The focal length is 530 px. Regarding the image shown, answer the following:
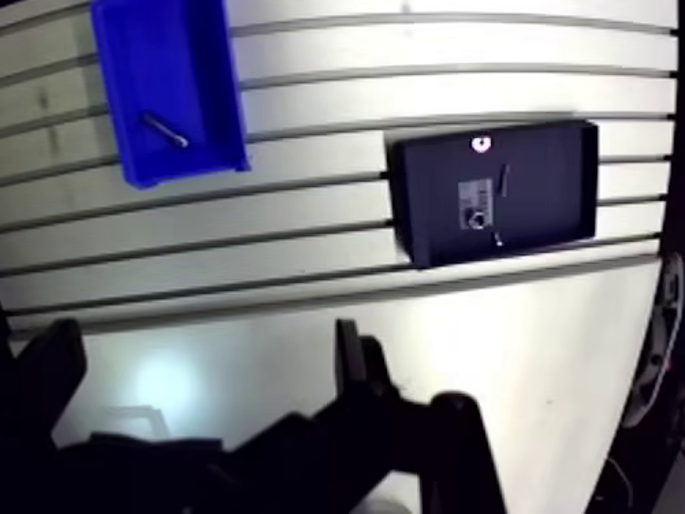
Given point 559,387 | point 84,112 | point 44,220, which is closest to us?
point 84,112

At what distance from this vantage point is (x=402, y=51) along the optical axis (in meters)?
0.452

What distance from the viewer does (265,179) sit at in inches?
19.15

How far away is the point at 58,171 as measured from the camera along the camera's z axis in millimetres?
458

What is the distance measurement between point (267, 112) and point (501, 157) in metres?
0.232

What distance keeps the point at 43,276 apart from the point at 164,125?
217 mm

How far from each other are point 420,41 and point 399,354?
33.1cm

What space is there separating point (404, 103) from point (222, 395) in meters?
0.369

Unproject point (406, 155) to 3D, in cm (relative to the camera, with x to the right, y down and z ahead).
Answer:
(5.8, -9.1, 46.4)

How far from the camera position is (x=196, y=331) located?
1.737ft

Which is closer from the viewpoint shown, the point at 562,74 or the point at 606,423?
the point at 562,74

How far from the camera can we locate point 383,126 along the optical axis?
48.6cm

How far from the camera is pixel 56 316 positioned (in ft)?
1.690

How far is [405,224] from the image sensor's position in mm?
508

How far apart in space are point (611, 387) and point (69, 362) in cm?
70.8

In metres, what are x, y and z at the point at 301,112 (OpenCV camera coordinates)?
(-0.036, -0.131, 0.465)

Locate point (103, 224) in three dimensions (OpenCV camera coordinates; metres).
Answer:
(-0.236, -0.033, 0.481)

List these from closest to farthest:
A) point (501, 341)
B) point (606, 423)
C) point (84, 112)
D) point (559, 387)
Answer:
1. point (84, 112)
2. point (501, 341)
3. point (559, 387)
4. point (606, 423)

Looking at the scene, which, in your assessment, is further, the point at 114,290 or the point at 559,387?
the point at 559,387

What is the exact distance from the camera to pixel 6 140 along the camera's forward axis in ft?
1.409

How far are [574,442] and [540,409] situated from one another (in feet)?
0.374

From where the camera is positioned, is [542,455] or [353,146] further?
[542,455]

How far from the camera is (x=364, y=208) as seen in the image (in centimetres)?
51.2
